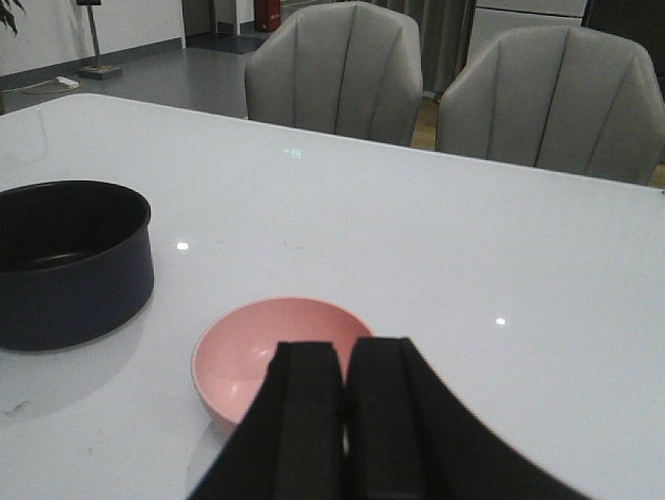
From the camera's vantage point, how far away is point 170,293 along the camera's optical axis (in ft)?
1.700

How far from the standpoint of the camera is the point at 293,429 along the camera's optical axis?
0.085 m

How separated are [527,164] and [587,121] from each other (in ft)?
0.508

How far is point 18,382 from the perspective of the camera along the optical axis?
16.30 inches

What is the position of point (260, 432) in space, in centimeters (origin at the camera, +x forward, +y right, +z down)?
(8.3, -1.1, 2.9)

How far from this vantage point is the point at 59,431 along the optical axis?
1.237ft

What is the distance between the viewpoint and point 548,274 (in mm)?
581

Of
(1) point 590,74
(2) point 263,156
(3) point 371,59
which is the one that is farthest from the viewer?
(3) point 371,59

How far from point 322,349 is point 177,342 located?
381 mm

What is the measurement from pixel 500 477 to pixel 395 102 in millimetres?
1260

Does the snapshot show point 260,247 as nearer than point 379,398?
No

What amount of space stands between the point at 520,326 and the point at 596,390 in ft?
0.283

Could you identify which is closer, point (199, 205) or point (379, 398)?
point (379, 398)

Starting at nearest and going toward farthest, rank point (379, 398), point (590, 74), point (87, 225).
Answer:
point (379, 398) < point (87, 225) < point (590, 74)

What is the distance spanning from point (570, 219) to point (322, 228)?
331 millimetres

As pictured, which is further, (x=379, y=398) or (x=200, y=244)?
(x=200, y=244)

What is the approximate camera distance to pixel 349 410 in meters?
0.099

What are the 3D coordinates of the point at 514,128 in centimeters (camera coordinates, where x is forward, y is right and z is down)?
(122.4, 42.8, -28.4)

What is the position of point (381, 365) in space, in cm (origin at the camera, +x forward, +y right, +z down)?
(10.5, 1.0, 2.3)

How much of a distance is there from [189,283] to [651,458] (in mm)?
421

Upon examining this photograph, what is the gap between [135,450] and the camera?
366 millimetres

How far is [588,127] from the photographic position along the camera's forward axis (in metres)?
1.153

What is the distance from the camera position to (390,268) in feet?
1.893
